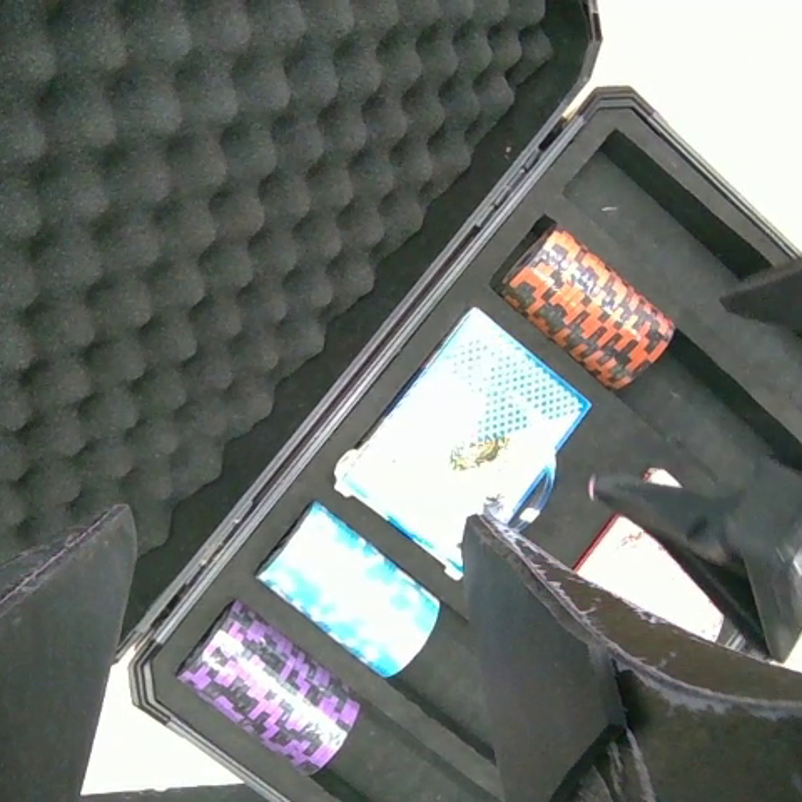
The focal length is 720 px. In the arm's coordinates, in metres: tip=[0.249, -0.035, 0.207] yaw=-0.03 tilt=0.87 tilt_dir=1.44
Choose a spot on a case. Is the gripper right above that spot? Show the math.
Case: pixel (749, 393)
Spot straight below the gripper: (269, 473)
Offset right in the picture ≈ 0.214 m
Offset up in the picture ≈ 0.035 m
Picture right, in the arm's axes = (cos(yaw), sin(yaw)) = (cos(-0.03), sin(-0.03)) = (1.000, -0.030)
Picture up, in the arm's axes = (-sin(yaw), cos(yaw)) = (0.030, 1.000)
Move = offset right * picture right + offset up * picture up = 0.214 * (1.000, -0.030) + 0.035 * (0.030, 1.000) = (0.215, 0.029) m
Goal = tip + move = (0.249, -0.035) + (0.215, 0.029) = (0.464, -0.006) m
Length of the move = sqrt(0.215^2 + 0.029^2) = 0.217 m
Lined up (within 0.02 m)? 0.217 >= 0.02, so no
